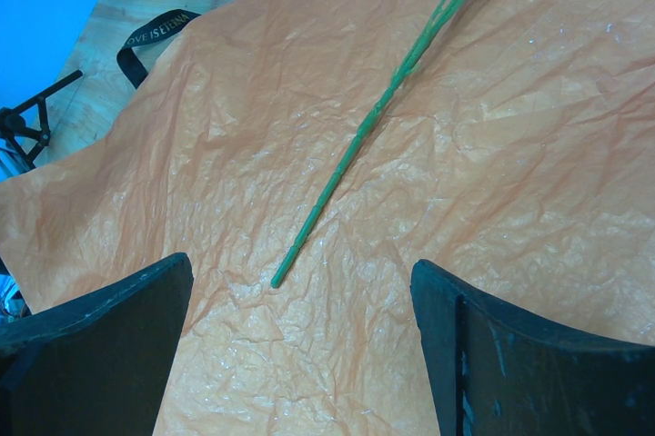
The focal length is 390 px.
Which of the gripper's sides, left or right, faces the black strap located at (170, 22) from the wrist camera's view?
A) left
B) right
A
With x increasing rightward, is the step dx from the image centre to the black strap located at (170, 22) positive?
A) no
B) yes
A
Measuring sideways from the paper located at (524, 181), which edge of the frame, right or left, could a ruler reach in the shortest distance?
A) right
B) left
A
